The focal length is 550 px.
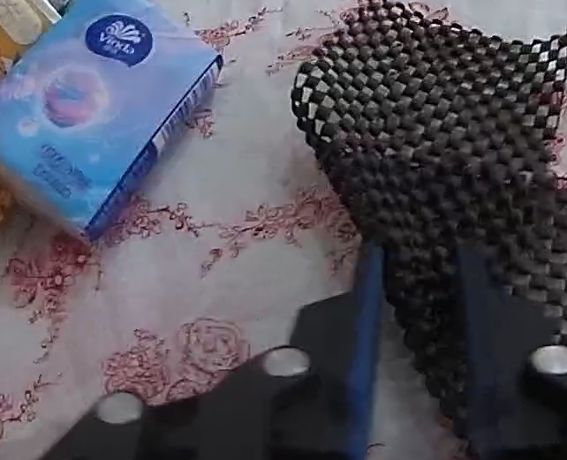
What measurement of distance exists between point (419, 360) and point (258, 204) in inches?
2.53

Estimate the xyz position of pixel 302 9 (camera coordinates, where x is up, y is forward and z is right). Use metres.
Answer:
(0.083, 0.196, 0.005)

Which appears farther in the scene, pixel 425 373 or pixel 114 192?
pixel 114 192

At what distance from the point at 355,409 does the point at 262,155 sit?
0.333ft

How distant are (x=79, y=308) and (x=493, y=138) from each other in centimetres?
12.6

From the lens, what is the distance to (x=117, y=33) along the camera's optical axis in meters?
0.159

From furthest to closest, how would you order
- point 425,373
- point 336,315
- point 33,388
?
point 33,388, point 425,373, point 336,315

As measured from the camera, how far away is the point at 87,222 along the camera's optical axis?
148mm

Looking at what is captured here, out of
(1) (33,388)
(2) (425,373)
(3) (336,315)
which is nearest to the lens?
(3) (336,315)

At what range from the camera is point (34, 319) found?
153 millimetres

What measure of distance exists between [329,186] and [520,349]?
0.271 ft

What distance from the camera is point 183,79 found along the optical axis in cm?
16.5

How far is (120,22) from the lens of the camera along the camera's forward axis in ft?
0.525

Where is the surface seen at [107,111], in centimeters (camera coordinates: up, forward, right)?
(3.2, 15.4, -5.4)

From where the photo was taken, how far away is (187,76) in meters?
0.165

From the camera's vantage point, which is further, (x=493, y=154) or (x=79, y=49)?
(x=79, y=49)

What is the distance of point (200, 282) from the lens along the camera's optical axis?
14.7 cm

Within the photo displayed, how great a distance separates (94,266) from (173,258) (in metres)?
0.027

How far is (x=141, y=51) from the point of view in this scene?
16.0cm

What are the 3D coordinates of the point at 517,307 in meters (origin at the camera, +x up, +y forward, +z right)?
(-0.015, 0.090, 0.041)

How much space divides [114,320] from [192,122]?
0.230 ft

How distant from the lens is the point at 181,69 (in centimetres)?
16.5
